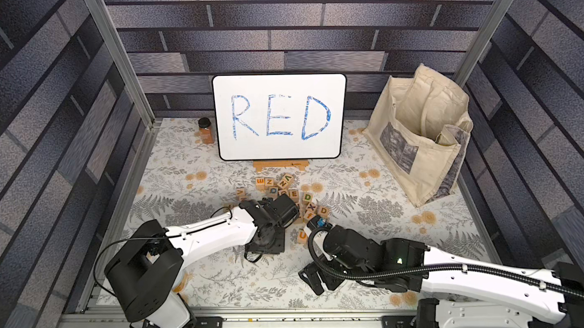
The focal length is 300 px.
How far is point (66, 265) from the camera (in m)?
0.790
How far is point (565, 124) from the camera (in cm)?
70.4
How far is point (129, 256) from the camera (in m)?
0.463
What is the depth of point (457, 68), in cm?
107.8
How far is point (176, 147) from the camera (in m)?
1.145
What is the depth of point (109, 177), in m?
0.991
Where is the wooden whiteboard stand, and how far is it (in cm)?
(259, 164), 104.7 cm
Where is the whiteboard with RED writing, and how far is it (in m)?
(259, 116), 0.979 m
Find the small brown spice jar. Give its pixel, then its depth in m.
(206, 131), 1.100 m
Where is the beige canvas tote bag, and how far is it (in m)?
(419, 124), 1.055 m
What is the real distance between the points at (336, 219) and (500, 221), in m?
0.494
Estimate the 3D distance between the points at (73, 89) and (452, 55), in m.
1.197
